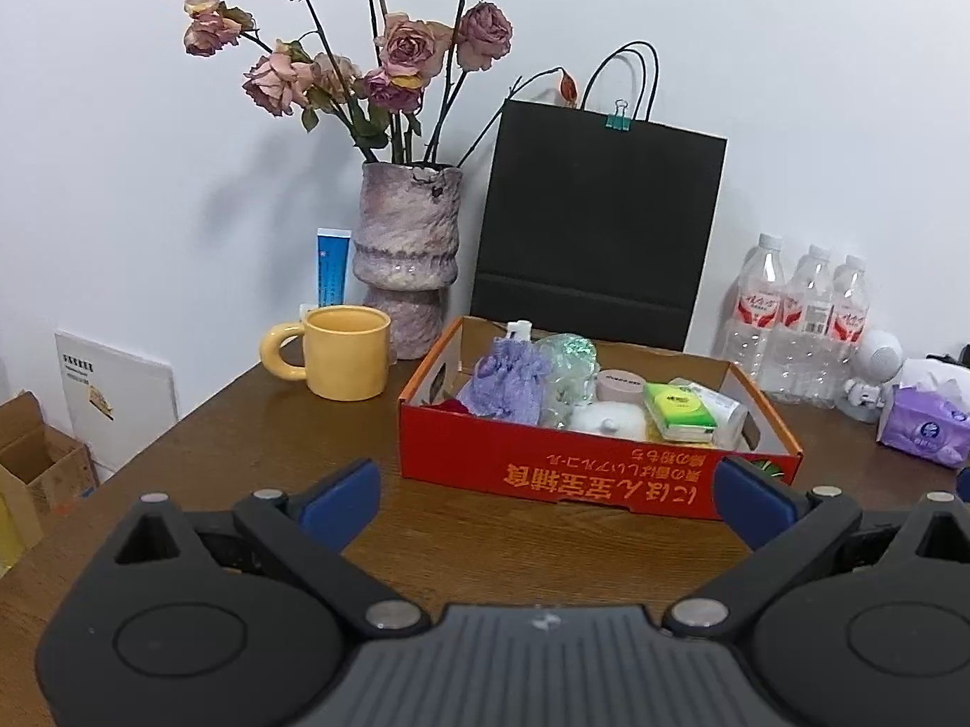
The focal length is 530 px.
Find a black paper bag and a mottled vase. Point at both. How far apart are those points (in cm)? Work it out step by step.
Black paper bag: pixel (599, 227), depth ≈ 56.5 cm
Mottled vase: pixel (407, 255), depth ≈ 58.3 cm
Offset across the image ≈ 21.9 cm
Depth offset = 58.3 - 56.5 = 1.8 cm
Total distance = √(offset across the image² + depth offset²) = √(21.9² + 1.8²) = 22.0 cm
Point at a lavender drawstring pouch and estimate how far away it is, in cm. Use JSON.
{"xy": [508, 385], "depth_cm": 46.5}
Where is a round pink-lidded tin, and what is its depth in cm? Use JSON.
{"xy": [620, 383], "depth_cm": 53.5}
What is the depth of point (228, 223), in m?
0.71
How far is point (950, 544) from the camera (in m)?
0.07
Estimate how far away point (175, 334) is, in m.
0.77
